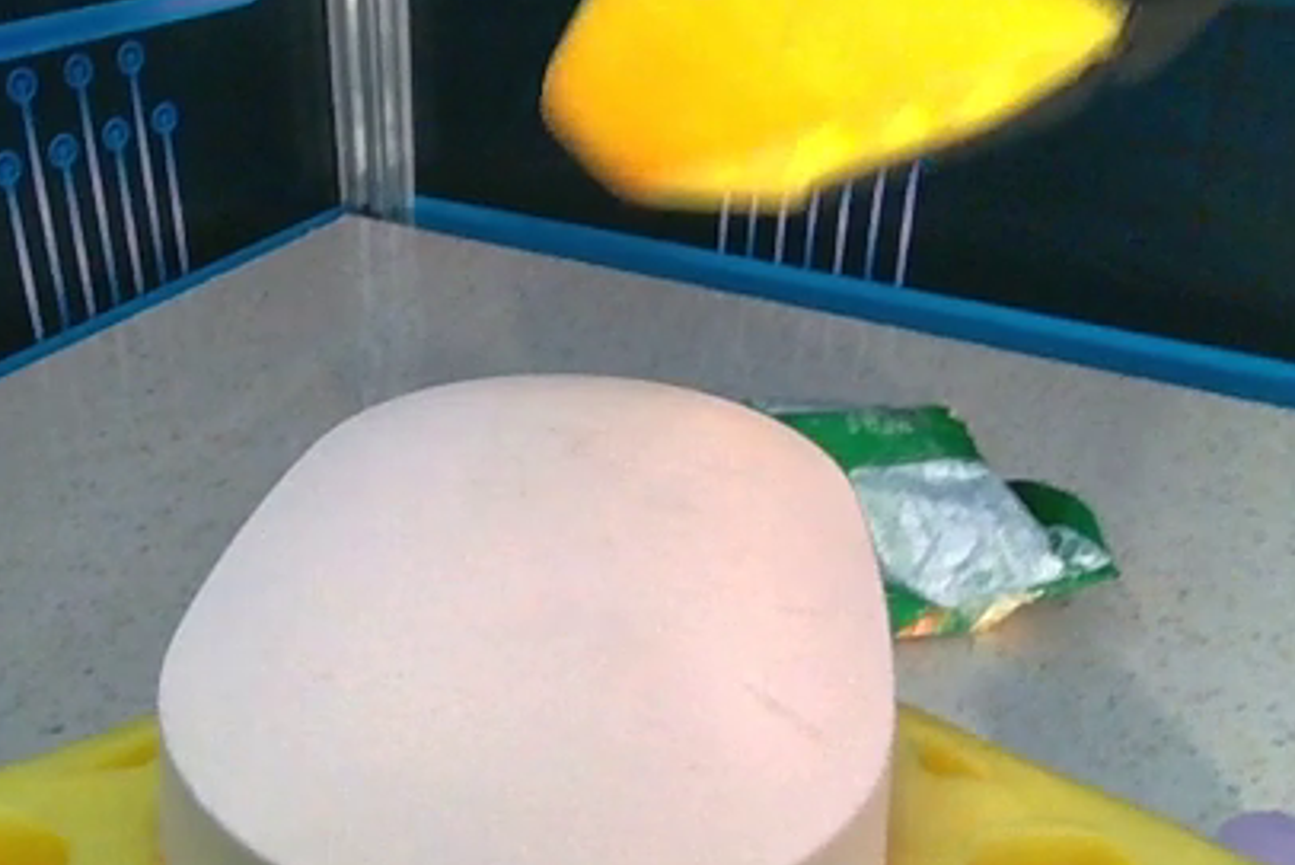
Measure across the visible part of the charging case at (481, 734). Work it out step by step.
Real size ~ 3.5 cm
Opposite edges: (161, 734), (891, 734)
Size in pixels = 891 - 161 = 730 px
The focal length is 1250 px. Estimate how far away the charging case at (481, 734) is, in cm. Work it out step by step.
Depth = focal length * real size / size in pixels = 1250 * 3.5 / 730 = 6.0 cm
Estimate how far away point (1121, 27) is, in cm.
13.4
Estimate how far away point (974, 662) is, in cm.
40.8
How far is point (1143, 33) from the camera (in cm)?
14.0
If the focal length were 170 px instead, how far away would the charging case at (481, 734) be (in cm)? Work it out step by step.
Depth = focal length * real size / size in pixels = 170 * 3.5 / 730 = 0.8 cm
